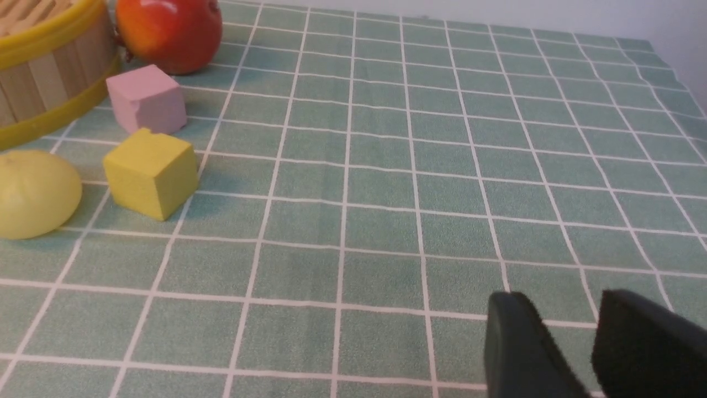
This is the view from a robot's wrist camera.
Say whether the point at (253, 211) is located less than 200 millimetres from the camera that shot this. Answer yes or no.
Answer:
no
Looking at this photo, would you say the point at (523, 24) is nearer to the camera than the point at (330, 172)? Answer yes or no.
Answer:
no
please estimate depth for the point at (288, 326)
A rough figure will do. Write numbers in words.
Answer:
two hundred fifty-four millimetres
